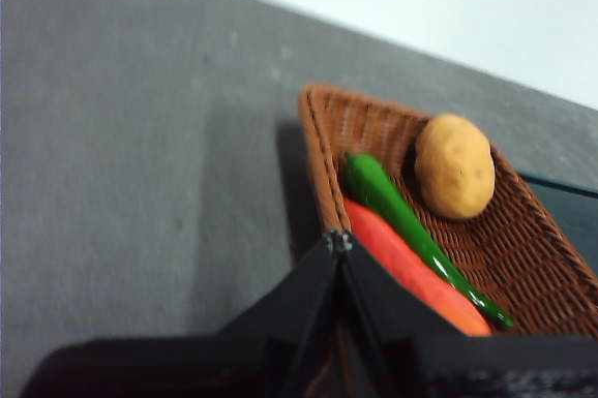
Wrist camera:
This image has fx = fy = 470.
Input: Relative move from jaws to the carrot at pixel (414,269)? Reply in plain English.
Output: To get to the carrot at pixel (414,269): 44 mm to the right, 93 mm down and 133 mm forward.
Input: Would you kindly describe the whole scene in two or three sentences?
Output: A brown woven basket sits on a grey surface, holding what look like pieces of produce: a long green one, a long red-orange one and a lumpy, yellowish-tan one. The dark fingers of a gripper are in the foreground, partly covering the basket. Behind the surface there is a pale, plain background.
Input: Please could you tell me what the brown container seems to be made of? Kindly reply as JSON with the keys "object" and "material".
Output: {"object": "brown container", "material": "woven wicker or a wicker-like material"}
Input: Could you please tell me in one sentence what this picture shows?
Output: A dark gripper is in front of a brown woven basket on a grey surface, and the basket holds a long green item, a long red-orange item and a rounded yellowish-tan item.
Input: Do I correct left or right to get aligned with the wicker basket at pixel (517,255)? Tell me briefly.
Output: Confirmed: right.
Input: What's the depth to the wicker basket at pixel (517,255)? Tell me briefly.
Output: Somewhere near 357 mm.
